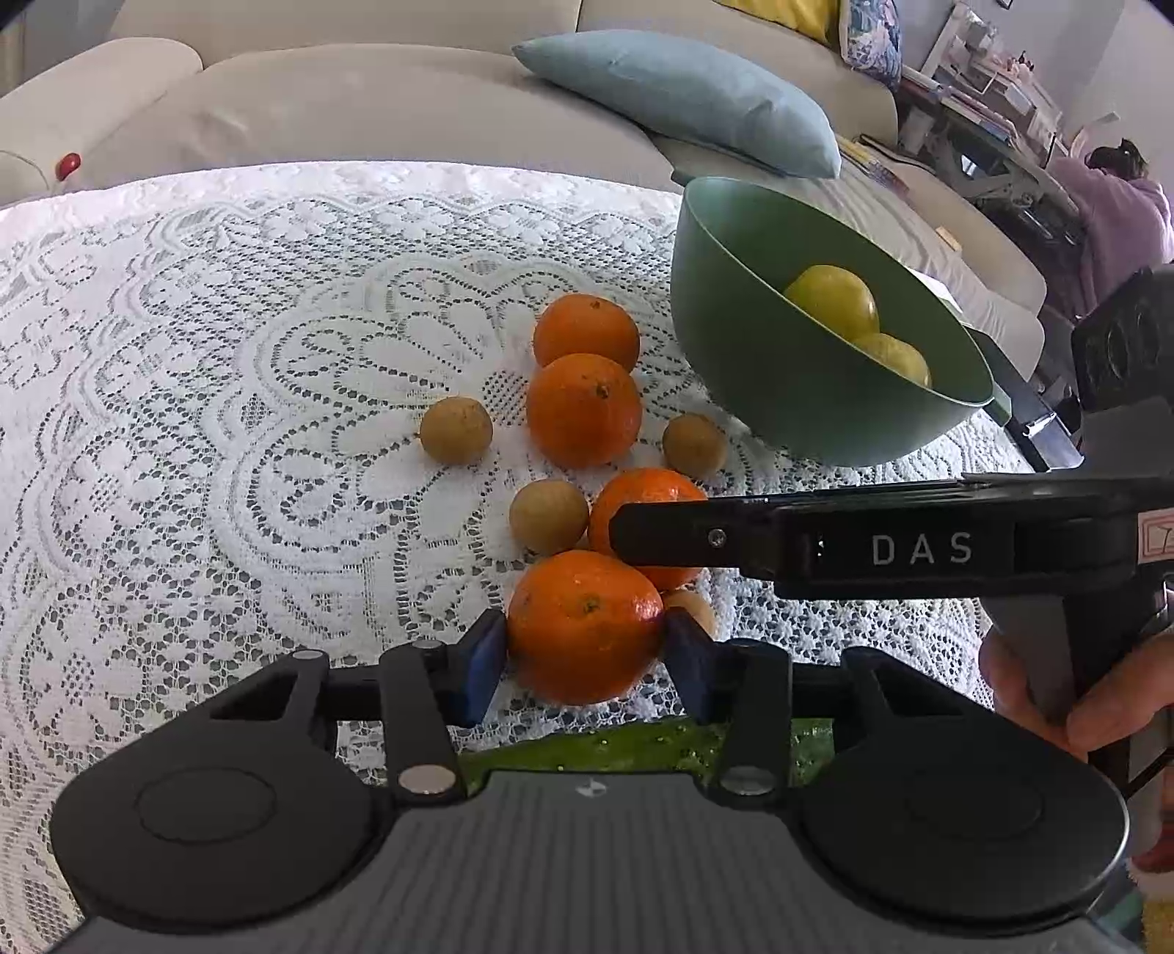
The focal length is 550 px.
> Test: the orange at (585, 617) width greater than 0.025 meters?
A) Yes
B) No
A)
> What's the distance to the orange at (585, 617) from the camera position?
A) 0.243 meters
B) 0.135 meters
B)
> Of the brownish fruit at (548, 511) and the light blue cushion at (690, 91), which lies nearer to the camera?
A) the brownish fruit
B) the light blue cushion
A)
